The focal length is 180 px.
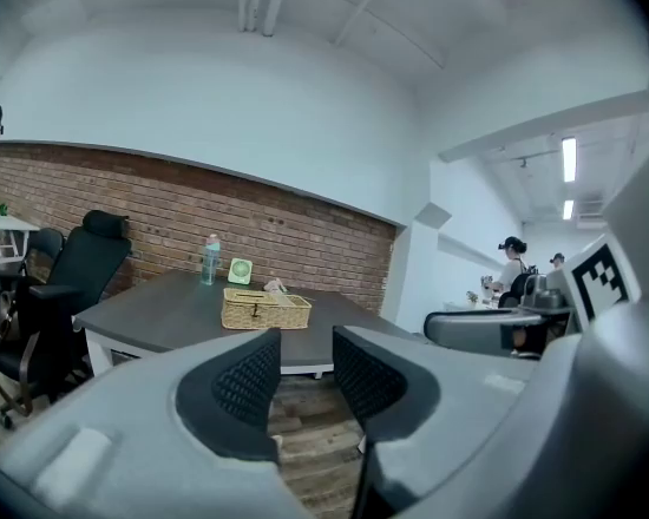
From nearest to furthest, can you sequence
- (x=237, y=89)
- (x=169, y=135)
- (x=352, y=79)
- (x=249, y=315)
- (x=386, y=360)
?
(x=386, y=360) → (x=249, y=315) → (x=169, y=135) → (x=237, y=89) → (x=352, y=79)

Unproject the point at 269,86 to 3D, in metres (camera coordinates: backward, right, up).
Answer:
(-0.901, -0.384, 1.240)

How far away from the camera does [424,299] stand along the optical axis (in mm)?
1632

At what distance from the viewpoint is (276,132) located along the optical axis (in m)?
0.980

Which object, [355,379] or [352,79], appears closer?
[355,379]

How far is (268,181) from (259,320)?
0.854 meters

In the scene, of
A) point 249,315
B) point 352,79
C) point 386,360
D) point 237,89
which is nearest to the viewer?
point 386,360

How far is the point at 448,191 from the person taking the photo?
1468mm

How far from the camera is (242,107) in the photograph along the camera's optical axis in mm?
859

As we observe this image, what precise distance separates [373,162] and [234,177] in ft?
3.563

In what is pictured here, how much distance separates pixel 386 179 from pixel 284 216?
2.978ft

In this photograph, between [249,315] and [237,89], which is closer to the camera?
[249,315]

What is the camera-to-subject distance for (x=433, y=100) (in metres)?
1.405

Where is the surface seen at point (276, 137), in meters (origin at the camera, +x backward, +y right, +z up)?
(-0.984, -0.310, 0.801)

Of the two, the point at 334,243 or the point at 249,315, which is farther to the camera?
the point at 334,243

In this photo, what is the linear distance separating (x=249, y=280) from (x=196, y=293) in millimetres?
464

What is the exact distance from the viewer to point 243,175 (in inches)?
38.06

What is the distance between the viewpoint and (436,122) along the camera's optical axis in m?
1.403

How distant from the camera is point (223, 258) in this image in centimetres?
106.7

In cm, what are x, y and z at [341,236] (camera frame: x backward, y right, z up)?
(-140.8, 13.8, 18.3)

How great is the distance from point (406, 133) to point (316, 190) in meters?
1.244

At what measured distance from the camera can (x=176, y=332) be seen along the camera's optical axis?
0.389 meters
